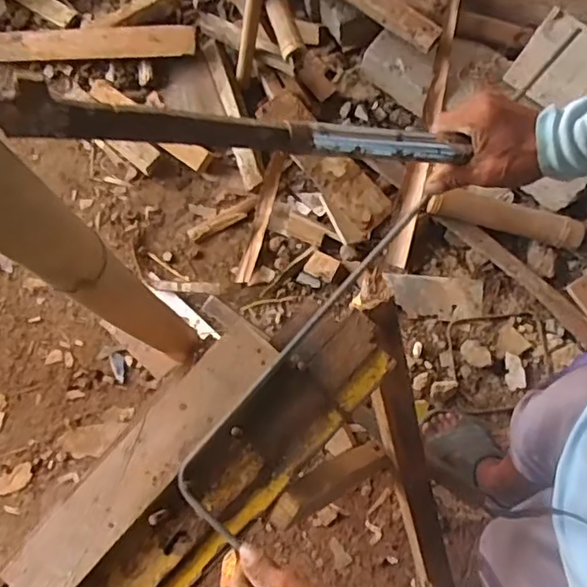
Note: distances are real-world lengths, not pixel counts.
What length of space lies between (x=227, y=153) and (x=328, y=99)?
29.1 centimetres

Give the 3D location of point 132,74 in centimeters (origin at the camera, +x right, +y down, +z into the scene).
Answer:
(-41.5, -56.4, 156.4)

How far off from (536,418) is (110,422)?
3.115 feet

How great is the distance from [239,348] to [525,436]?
18.31 inches

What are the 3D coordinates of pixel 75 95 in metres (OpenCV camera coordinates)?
(-0.562, -0.512, 1.569)

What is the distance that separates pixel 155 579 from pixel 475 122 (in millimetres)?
500

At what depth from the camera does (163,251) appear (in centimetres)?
146.3

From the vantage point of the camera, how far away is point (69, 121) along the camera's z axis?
1.320 ft

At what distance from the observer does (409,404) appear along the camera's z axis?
0.980 m

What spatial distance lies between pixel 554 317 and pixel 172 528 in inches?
42.46

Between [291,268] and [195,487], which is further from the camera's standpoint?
[291,268]

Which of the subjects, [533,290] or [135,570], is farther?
[533,290]

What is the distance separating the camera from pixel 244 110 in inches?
58.39

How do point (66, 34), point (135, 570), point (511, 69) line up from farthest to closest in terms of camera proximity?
1. point (66, 34)
2. point (511, 69)
3. point (135, 570)

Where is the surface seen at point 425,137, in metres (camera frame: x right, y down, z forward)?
(0.115, -0.135, 0.526)

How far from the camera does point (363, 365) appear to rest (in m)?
0.604

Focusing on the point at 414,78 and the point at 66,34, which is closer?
the point at 414,78

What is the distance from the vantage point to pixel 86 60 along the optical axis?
5.068ft

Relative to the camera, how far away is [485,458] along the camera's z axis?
1.267m

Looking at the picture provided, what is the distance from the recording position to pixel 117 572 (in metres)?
0.565

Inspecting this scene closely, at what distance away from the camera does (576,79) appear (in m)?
1.296

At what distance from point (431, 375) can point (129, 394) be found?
68.9 centimetres

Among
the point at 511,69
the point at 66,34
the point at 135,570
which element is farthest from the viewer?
the point at 66,34
